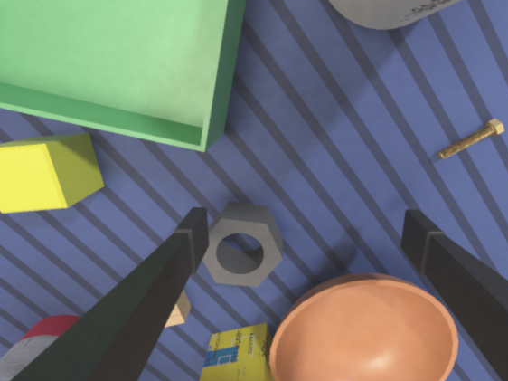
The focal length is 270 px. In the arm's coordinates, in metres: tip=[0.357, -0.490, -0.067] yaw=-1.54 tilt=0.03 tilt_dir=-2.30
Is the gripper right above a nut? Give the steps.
Nut: pixel (239, 261)
Going straight down, the gripper lands at: (301, 201)
Offset right in the picture: about -0.035 m
Offset up in the picture: about -0.033 m
Picture right, in the arm's axes = (cos(yaw), sin(yaw)) = (cos(-1.54), sin(-1.54)) = (0.031, -1.000)
Picture up, in the arm's axes = (-sin(yaw), cos(yaw)) = (1.000, 0.031)
Move = offset right * picture right + offset up * picture up = -0.035 * (0.031, -1.000) + (-0.033) * (1.000, 0.031) = (-0.034, 0.034) m
Goal = tip + move = (0.357, -0.490) + (-0.034, 0.034) = (0.323, -0.456) m
Distance to move = sqrt((-0.034)^2 + 0.034^2) = 0.048 m
Lined up (within 0.02 m)? 0.048 >= 0.02, so no
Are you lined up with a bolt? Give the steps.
Bolt: pixel (474, 138)
Going straight down, the gripper lands at: (301, 201)
Offset right in the picture: about 0.087 m
Offset up in the picture: about 0.038 m
Picture right, in the arm's axes = (cos(yaw), sin(yaw)) = (cos(-1.54), sin(-1.54)) = (0.031, -1.000)
Picture up, in the arm's axes = (-sin(yaw), cos(yaw)) = (1.000, 0.031)
Move = offset right * picture right + offset up * picture up = 0.087 * (0.031, -1.000) + 0.038 * (1.000, 0.031) = (0.041, -0.086) m
Goal = tip + move = (0.357, -0.490) + (0.041, -0.086) = (0.398, -0.576) m
Distance to move = sqrt(0.041^2 + (-0.086)^2) = 0.095 m
Lined up (within 0.02 m)? 0.095 >= 0.02, so no
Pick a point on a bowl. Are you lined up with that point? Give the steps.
Bowl: pixel (364, 334)
Going straight down, the gripper lands at: (301, 201)
Offset right in the picture: about 0.043 m
Offset up in the picture: about -0.093 m
Picture right, in the arm's axes = (cos(yaw), sin(yaw)) = (cos(-1.54), sin(-1.54)) = (0.031, -1.000)
Picture up, in the arm's axes = (-sin(yaw), cos(yaw)) = (1.000, 0.031)
Move = offset right * picture right + offset up * picture up = 0.043 * (0.031, -1.000) + (-0.093) * (1.000, 0.031) = (-0.092, -0.046) m
Goal = tip + move = (0.357, -0.490) + (-0.092, -0.046) = (0.265, -0.536) m
Distance to move = sqrt((-0.092)^2 + (-0.046)^2) = 0.103 m
Lined up (within 0.02 m)? 0.103 >= 0.02, so no
